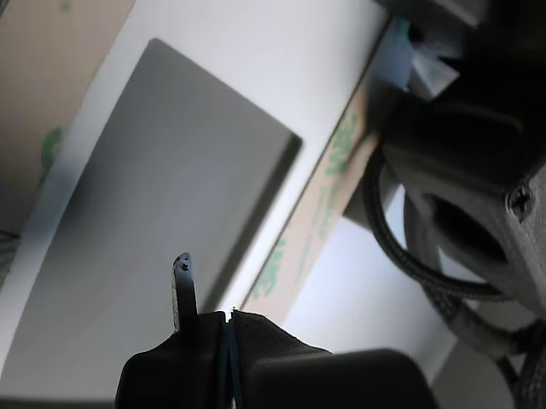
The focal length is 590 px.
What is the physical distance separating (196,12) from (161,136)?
33 mm

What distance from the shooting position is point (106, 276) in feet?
0.493

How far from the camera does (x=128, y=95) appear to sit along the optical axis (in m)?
0.129

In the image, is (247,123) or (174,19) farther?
(247,123)

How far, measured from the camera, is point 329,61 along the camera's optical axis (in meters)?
0.182

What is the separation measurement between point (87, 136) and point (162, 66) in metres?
0.025

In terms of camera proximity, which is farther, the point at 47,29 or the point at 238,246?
the point at 238,246

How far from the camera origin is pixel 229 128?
0.531ft

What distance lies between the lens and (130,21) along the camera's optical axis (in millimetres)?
119

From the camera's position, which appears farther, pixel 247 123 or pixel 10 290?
pixel 247 123

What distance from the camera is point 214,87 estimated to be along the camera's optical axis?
149mm

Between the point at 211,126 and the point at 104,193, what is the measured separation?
3.6cm

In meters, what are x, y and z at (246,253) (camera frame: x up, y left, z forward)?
(-0.012, 0.012, 0.197)

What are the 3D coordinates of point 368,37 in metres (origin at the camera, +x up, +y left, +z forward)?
(0.062, -0.030, 0.193)

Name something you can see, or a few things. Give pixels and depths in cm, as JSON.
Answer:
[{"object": "grey rectangle", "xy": [162, 187], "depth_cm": 15.3}]

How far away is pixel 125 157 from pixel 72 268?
3.1cm

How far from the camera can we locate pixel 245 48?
15.1 cm

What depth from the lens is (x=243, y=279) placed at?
0.664 ft
